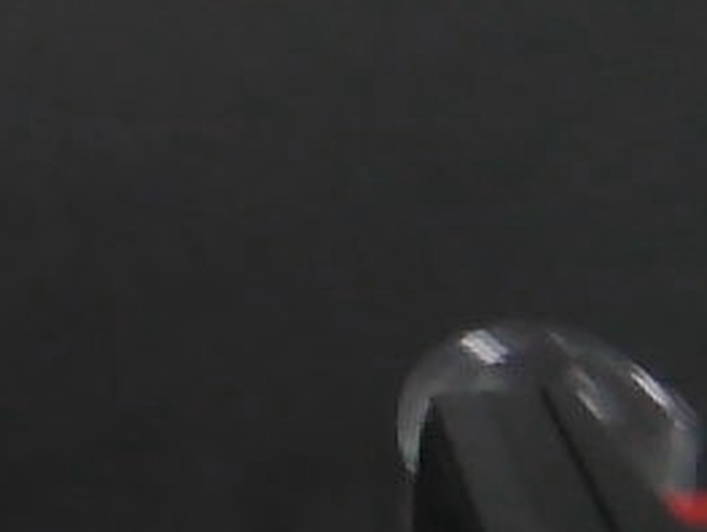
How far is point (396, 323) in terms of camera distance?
408 mm

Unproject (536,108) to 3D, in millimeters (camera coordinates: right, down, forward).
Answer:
(62, -54, 463)

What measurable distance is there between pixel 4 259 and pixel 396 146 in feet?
0.45

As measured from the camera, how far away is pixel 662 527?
3.96 inches

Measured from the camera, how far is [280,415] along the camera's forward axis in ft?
1.27

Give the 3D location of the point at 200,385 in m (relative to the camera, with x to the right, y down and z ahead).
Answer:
(-0.045, 0.035, 0.390)

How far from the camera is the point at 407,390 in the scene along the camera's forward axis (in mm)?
394

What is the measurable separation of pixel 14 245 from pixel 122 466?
88mm

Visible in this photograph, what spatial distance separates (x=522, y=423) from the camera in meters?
0.11

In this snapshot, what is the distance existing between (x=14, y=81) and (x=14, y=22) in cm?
3.2

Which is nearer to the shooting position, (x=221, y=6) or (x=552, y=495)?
(x=552, y=495)

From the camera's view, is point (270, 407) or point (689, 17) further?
point (689, 17)

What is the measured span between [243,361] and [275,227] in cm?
5.2

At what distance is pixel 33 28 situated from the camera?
1.571 feet

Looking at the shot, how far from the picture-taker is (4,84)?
1.512 feet

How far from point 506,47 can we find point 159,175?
0.14 meters

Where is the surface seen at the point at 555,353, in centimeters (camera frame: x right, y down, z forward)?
(4.7, 2.0, 33.0)

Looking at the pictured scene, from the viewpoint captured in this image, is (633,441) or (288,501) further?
(288,501)

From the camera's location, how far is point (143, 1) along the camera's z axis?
1.609ft

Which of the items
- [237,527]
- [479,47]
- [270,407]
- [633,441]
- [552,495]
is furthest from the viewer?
[479,47]

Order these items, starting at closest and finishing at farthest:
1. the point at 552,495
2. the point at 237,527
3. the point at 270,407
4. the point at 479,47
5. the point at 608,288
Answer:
the point at 552,495 → the point at 237,527 → the point at 270,407 → the point at 608,288 → the point at 479,47

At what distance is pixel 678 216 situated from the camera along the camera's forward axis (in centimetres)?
43.8

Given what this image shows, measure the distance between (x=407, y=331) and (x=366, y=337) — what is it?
0.040ft
